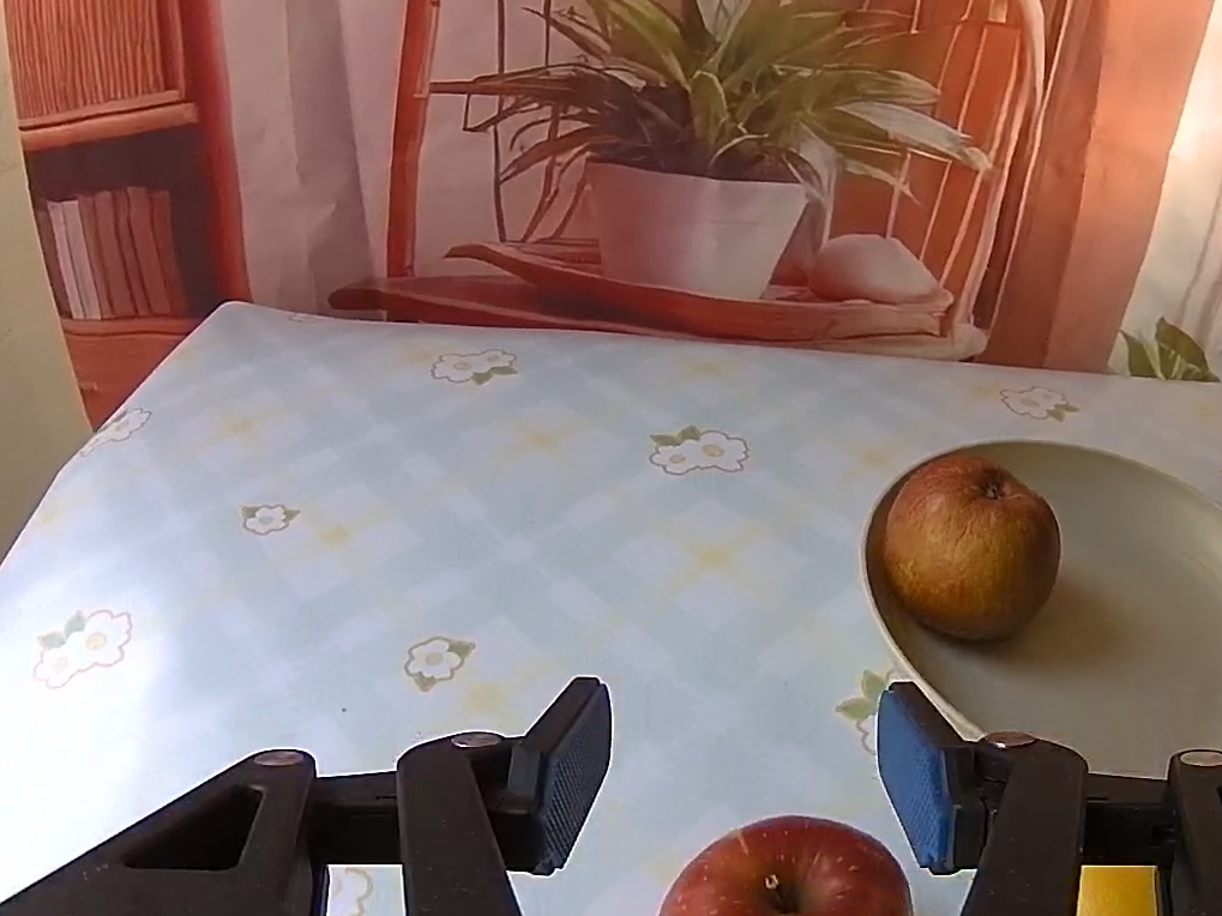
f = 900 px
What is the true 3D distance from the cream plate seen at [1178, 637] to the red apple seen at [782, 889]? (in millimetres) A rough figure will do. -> 225
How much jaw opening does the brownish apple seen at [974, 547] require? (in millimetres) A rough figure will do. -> 66
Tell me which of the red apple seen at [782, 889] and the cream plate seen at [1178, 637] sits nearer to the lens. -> red apple
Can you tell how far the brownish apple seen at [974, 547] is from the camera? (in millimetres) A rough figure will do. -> 294
